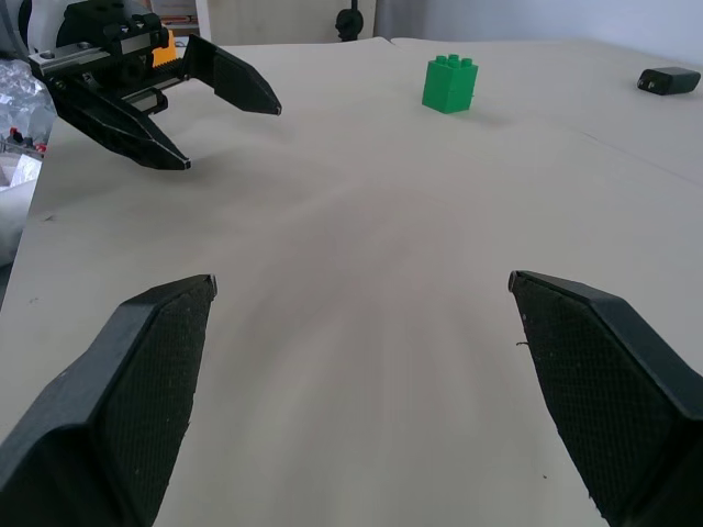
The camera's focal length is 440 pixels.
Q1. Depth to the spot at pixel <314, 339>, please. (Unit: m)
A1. It's about 0.171 metres away.

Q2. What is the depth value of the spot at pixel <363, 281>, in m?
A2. Close to 0.199 metres.

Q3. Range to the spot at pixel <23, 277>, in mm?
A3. Around 196 millimetres.

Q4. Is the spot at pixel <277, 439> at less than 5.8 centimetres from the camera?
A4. no

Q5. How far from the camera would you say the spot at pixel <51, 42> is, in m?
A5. I'd estimate 0.226 metres.

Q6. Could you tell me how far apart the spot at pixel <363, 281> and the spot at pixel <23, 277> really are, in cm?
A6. approx 15.6 centimetres

